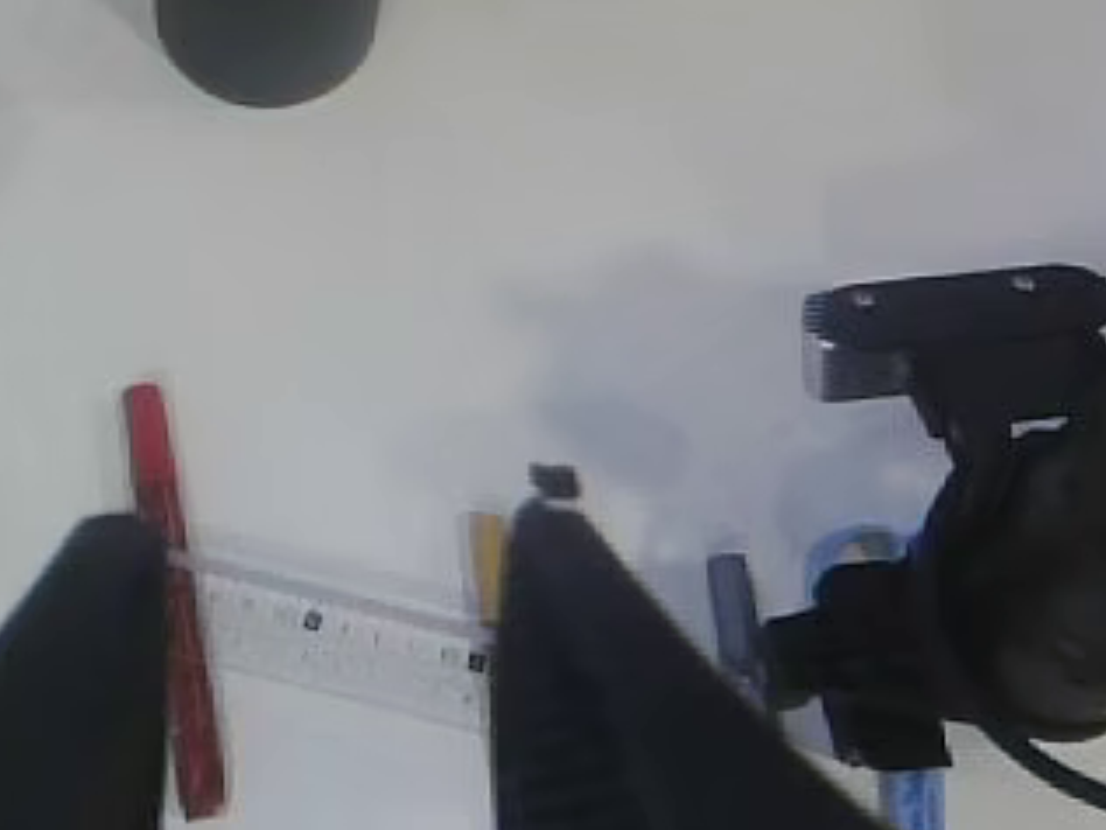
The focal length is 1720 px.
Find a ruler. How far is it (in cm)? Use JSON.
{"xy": [288, 628], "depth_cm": 52.6}
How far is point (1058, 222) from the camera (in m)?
0.60
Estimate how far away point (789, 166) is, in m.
0.60
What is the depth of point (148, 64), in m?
0.61
